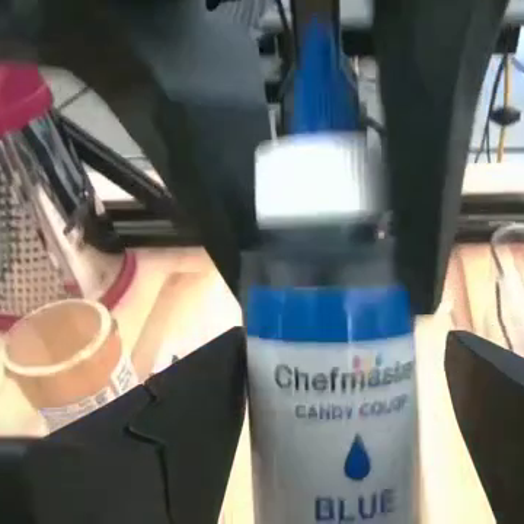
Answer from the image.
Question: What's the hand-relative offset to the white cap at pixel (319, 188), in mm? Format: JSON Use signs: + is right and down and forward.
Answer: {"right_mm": -10, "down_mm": -39, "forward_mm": -11}

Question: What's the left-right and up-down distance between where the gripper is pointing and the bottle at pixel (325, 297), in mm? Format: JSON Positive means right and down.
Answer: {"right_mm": -9, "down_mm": -22}

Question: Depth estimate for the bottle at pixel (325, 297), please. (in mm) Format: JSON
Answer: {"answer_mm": 81}

